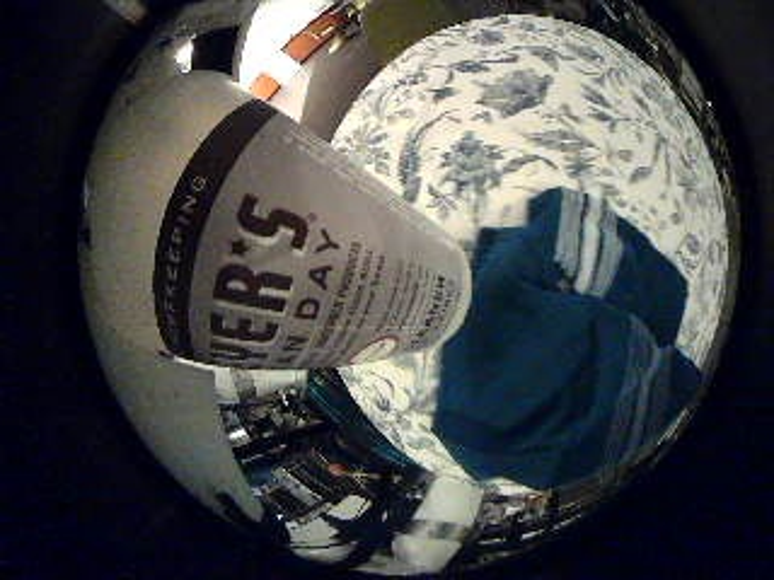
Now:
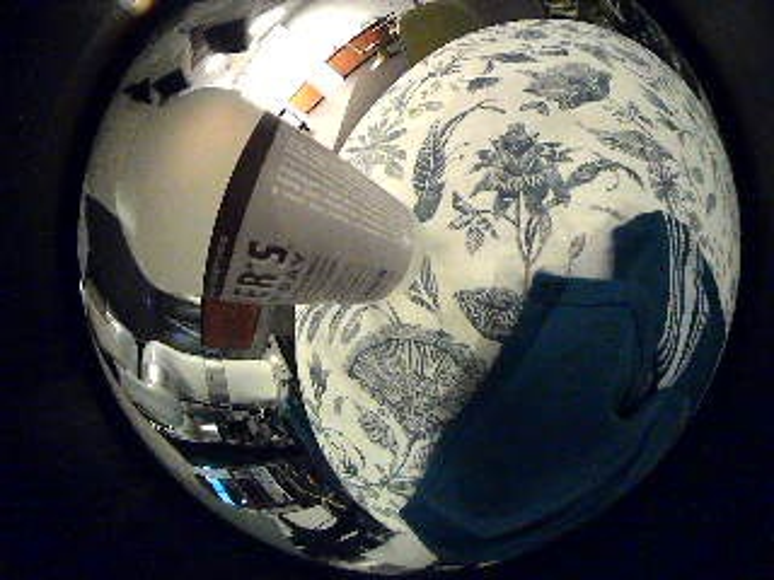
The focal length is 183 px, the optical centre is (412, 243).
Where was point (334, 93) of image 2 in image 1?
[292, 81]
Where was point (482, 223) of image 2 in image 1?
[448, 202]
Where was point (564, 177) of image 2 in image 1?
[498, 169]
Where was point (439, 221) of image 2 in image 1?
[420, 203]
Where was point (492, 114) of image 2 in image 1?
[452, 123]
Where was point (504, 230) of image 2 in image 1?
[461, 205]
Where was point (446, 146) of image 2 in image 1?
[419, 149]
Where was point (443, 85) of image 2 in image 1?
[413, 94]
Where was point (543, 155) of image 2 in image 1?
[485, 155]
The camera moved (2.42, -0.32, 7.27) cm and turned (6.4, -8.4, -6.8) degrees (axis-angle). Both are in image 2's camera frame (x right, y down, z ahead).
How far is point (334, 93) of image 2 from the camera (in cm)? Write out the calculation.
Match in image 1: (292, 81)
Lens distortion: too large to triangulate
Depth by eye: about 344.5 cm
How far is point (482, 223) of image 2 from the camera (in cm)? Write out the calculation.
Match in image 1: (448, 202)
Lens distortion: small
With the camera's turn undone = (448, 202) rotated by (-6.4, 8.4, 6.8) degrees = (480, 228)
Parallax in y = 228 - 223 = 5 px, too small to triangulate
Depth by eye: about 11.5 cm
